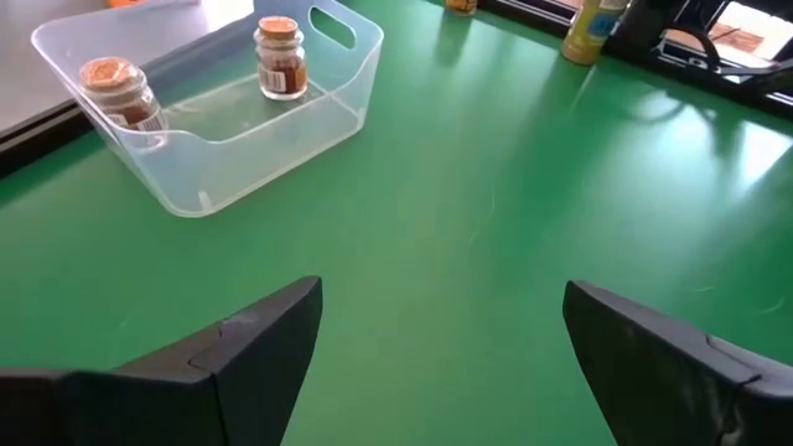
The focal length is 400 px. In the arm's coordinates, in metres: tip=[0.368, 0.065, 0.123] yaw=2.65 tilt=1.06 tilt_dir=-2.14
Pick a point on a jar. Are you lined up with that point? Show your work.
Jar: pixel (279, 35)
Spot straight below the gripper: (384, 426)
Gap right in the picture ≈ -0.099 m
Gap up in the picture ≈ 0.263 m
Picture right, in the arm's axes = (cos(yaw), sin(yaw)) = (cos(2.65), sin(2.65)) = (-0.882, 0.472)
Picture up, in the arm's axes = (-sin(yaw), cos(yaw)) = (-0.472, -0.882)
Move = gap right · picture right + gap up · picture up = -0.099 · (-0.882, 0.472) + 0.263 · (-0.472, -0.882) = (-0.037, -0.279) m
Goal = tip + move = (0.368, 0.065) + (-0.037, -0.279) = (0.331, -0.214) m
Distance to move = √((-0.037)² + (-0.279)²) = 0.281 m
Lined up (within 0.02 m)? 0.281 ≥ 0.02, so no
